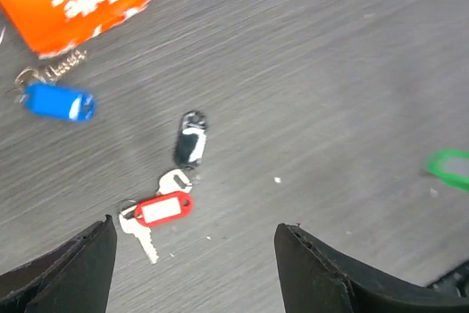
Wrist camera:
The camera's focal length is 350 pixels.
Would a gripper entering from the right border of the photo reach the silver key near (130, 226) sooner than one entering from the left border? no
If you had to point to where the red-tagged key near (164, 208) is, would you point right or left of centre? left
